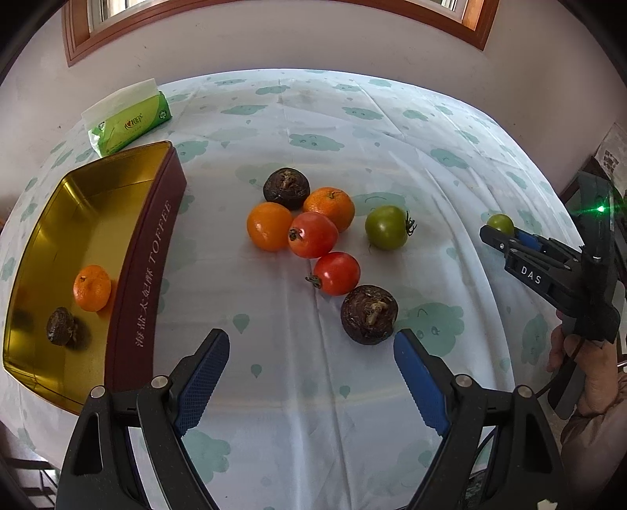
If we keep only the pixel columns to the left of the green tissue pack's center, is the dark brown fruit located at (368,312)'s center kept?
no
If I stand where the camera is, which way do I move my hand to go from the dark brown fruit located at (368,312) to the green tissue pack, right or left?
left
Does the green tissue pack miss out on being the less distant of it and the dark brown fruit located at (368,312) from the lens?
yes
